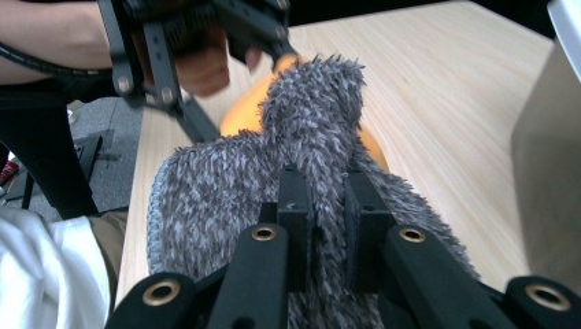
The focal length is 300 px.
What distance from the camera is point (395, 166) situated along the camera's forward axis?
0.959 ft

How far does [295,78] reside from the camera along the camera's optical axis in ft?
0.355

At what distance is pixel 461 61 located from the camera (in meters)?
0.423

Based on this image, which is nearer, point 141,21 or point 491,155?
point 141,21

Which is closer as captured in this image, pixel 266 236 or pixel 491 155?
pixel 266 236

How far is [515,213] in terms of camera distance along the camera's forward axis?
24.8 cm

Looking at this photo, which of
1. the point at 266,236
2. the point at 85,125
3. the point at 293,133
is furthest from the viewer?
the point at 85,125

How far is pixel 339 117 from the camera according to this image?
97mm

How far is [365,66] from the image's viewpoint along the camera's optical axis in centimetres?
42.0

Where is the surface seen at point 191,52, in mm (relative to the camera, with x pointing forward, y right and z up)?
(204, -68, 77)

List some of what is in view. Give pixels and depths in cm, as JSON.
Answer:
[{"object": "shaggy grey cloth", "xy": [226, 199], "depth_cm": 9.1}]

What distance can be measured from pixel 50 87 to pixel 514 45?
24.82 inches

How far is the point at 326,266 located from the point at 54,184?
51.5cm

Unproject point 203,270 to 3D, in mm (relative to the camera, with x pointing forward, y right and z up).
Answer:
(83, -24, -30)

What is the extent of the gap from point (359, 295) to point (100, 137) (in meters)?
1.600

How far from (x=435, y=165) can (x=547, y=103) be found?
0.097 metres

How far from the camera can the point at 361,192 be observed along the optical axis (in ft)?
0.261

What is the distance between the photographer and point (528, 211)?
23.7 centimetres
